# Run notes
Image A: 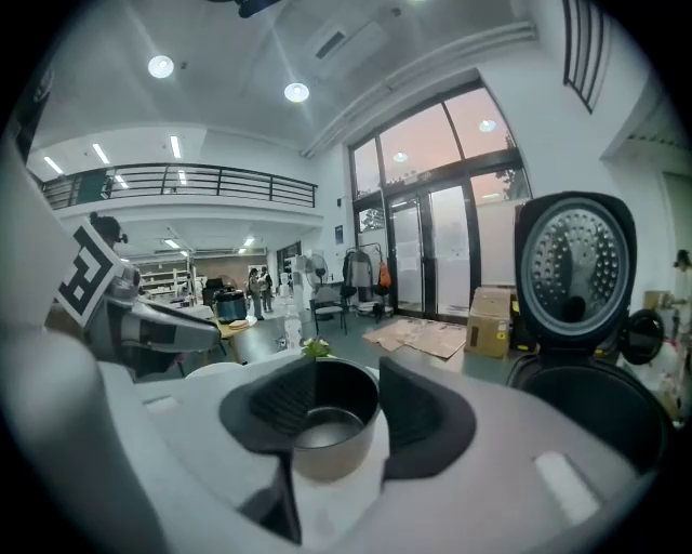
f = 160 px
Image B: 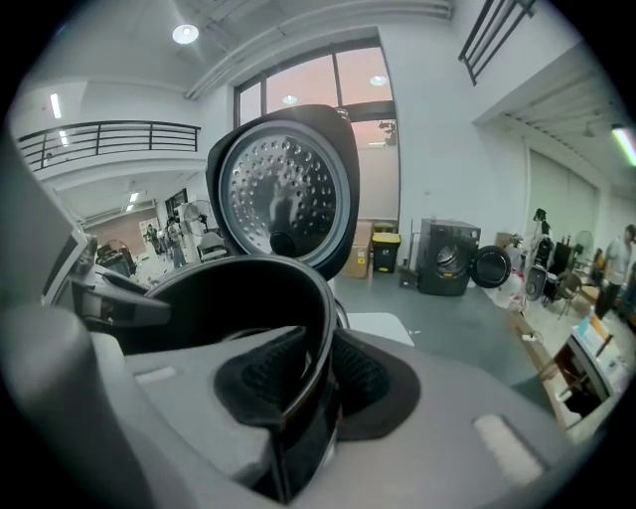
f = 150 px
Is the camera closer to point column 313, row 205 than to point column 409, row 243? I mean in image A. No
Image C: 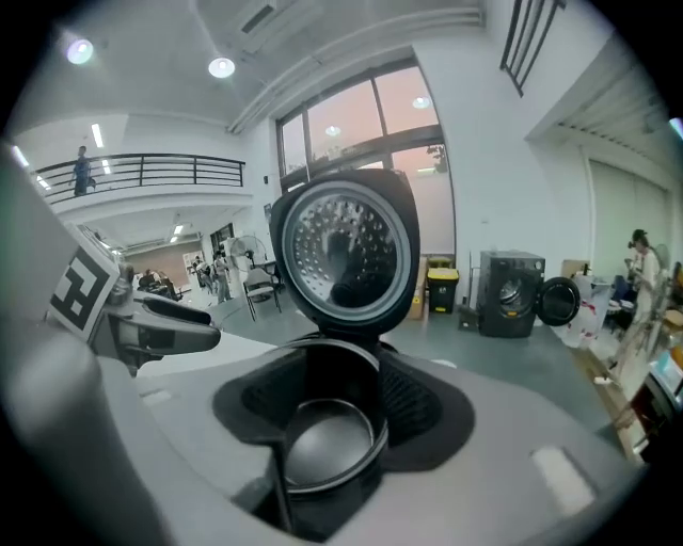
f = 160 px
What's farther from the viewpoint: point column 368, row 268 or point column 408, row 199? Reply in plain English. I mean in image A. Point column 368, row 268 is more distant.
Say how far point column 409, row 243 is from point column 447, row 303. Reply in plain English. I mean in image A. That's roughly 129 cm.
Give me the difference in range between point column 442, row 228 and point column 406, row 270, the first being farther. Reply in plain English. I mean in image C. 202 cm, approximately.
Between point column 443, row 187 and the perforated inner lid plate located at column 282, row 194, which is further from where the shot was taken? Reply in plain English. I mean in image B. My answer is point column 443, row 187.
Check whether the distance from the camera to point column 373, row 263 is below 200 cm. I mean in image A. No
